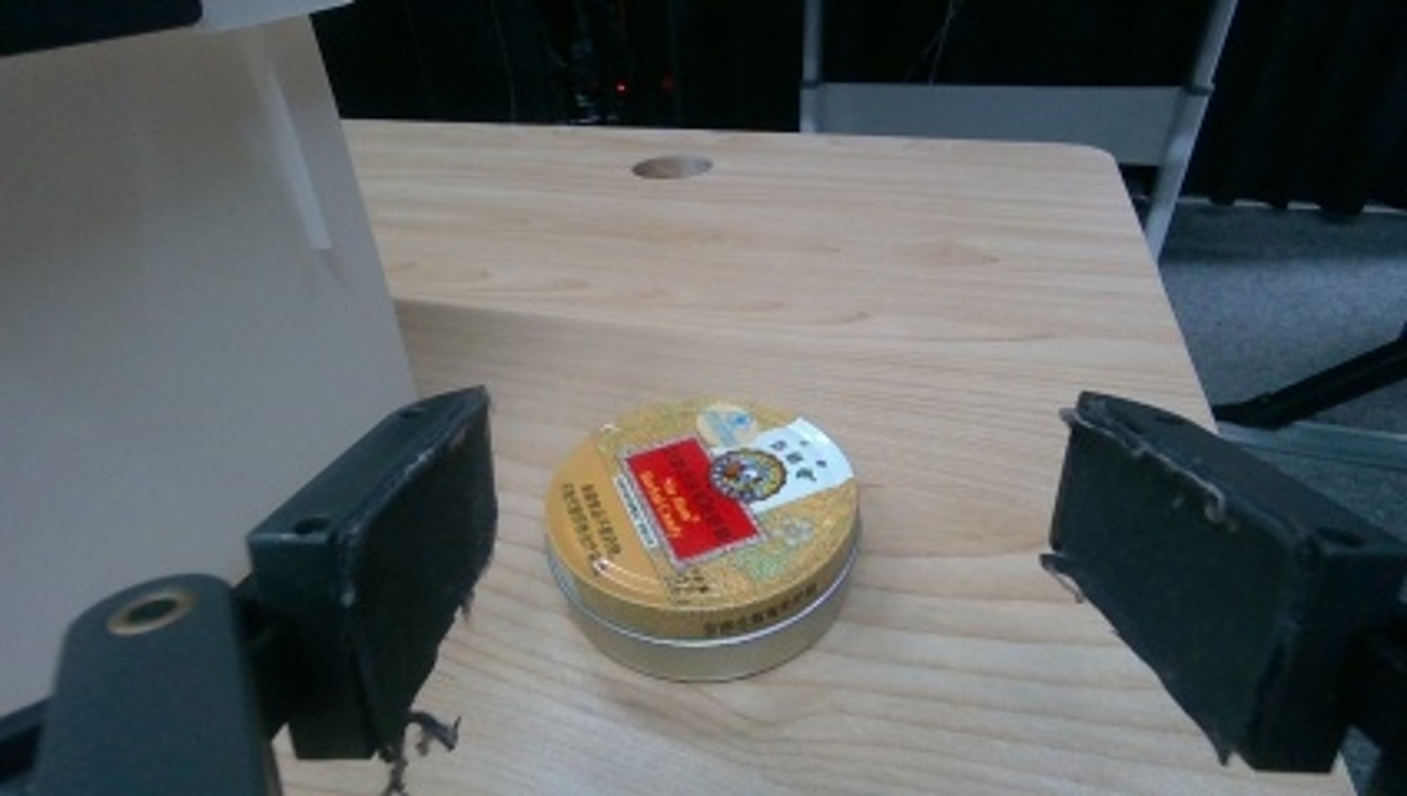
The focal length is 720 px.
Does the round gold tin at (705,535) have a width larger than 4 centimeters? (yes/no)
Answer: Yes.
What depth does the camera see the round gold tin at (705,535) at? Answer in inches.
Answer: 6 inches.
